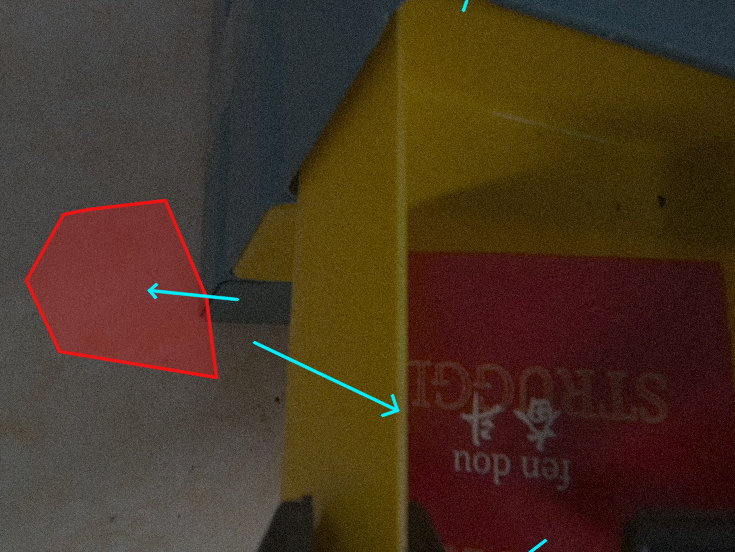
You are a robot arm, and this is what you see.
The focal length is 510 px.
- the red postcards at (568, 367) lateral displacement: 6 centimetres right.
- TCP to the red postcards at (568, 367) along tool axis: 4 centimetres.
